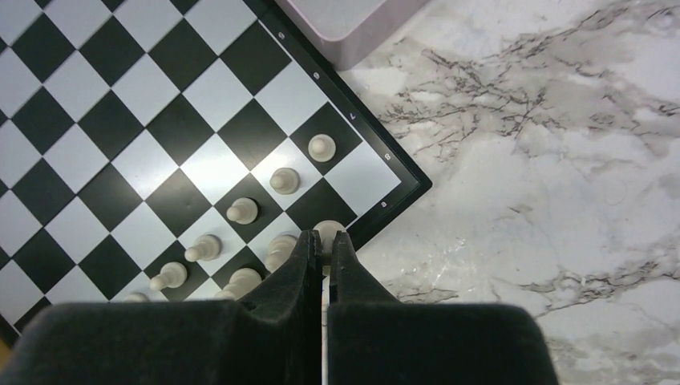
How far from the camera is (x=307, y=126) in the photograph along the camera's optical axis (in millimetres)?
206

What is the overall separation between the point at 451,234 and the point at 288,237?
0.336ft

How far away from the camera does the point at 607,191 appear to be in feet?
0.697

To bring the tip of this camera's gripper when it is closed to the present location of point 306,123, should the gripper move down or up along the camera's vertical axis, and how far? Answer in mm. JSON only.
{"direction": "up", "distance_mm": 61}

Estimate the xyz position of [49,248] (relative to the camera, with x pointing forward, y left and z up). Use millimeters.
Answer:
(222, 189, -35)

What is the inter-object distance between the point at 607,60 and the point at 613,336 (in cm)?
17.1

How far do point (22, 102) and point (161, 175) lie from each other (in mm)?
101

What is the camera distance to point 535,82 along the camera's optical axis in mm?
211

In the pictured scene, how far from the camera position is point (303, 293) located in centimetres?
8.3

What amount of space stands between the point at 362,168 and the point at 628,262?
176mm

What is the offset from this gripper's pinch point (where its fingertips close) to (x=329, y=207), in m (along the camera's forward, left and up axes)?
(0.059, 0.002, 0.011)

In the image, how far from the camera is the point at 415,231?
0.222 m

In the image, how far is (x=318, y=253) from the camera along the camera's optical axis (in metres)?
0.115

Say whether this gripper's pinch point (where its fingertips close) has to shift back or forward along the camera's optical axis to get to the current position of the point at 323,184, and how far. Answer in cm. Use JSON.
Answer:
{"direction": "forward", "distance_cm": 5.8}

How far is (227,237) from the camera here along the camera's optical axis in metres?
0.213

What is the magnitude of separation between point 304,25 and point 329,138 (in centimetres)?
6.1

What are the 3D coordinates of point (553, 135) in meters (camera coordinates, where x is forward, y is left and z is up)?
(0.213, -0.130, 0.037)

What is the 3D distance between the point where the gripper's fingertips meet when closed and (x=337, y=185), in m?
0.063

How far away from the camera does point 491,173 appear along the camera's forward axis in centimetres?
21.7

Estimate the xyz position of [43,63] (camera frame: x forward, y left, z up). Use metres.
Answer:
(0.214, 0.185, 0.081)

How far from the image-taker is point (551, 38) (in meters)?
0.209

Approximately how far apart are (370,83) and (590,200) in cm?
15.4
